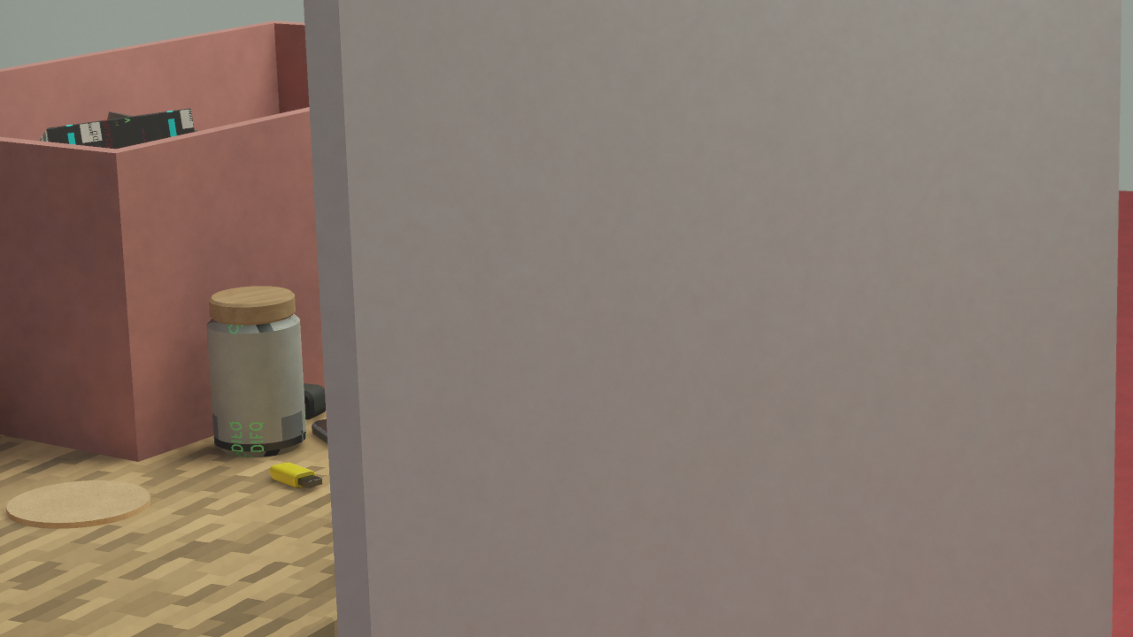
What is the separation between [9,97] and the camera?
2274mm

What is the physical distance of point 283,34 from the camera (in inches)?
99.38

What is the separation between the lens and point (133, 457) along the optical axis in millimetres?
1898

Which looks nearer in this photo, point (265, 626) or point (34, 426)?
point (265, 626)

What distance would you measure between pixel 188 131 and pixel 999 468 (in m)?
0.71

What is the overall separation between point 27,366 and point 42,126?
1.376 ft

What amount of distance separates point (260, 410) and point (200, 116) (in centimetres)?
64.2

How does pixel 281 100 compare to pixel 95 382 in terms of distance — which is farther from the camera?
pixel 281 100

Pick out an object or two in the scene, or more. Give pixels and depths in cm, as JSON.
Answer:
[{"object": "USB stick", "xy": [295, 475], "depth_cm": 181.7}]

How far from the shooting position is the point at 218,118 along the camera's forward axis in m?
2.48

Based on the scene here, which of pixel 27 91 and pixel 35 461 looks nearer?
pixel 35 461

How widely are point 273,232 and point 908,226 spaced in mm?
465

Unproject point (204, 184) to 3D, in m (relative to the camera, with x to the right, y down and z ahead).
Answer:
(-0.258, -0.095, 1.918)

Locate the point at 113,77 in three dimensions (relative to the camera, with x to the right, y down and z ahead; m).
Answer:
(-0.398, -0.212, 2.369)

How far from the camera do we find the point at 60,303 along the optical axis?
1.91 m

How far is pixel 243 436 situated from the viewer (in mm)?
1888

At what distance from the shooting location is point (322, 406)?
1995 millimetres

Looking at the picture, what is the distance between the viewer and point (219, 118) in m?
2.48
